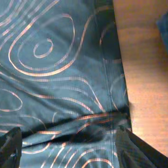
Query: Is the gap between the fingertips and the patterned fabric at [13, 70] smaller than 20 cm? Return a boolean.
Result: true
